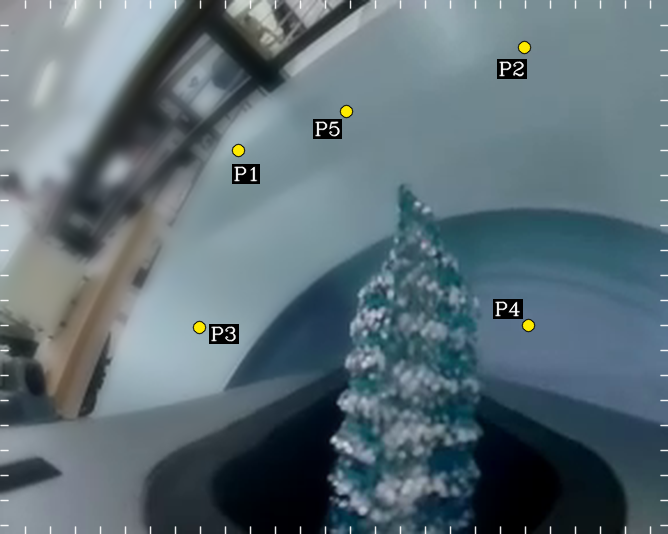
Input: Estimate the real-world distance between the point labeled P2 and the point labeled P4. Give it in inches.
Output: 8.9 inches
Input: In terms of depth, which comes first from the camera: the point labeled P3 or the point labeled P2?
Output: The point labeled P2
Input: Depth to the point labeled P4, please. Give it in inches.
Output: 4.5 inches
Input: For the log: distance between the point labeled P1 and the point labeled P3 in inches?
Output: 14.2 inches
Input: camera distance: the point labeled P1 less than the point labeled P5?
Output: No
